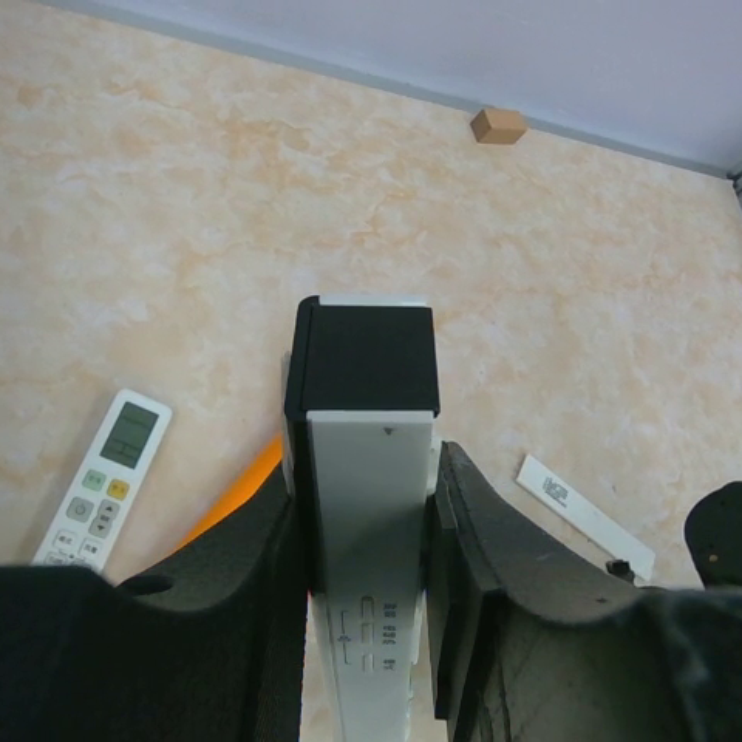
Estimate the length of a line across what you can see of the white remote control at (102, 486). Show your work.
Physical span ≈ 3.6 cm
Edges: (76, 473), (134, 502)
Apparent span = √((134 - 76)² + (502 - 473)²) = 65 px
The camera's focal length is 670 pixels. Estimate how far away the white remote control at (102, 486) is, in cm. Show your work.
Distance = focal length × physical span / apparent span = 670 × 3.6 / 65 = 37.1 cm
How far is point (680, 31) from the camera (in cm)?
67.8
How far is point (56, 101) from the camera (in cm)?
48.2
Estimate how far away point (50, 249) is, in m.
0.44
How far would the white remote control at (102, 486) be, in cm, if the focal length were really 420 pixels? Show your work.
Distance = focal length × physical span / apparent span = 420 × 3.6 / 65 = 23.3 cm
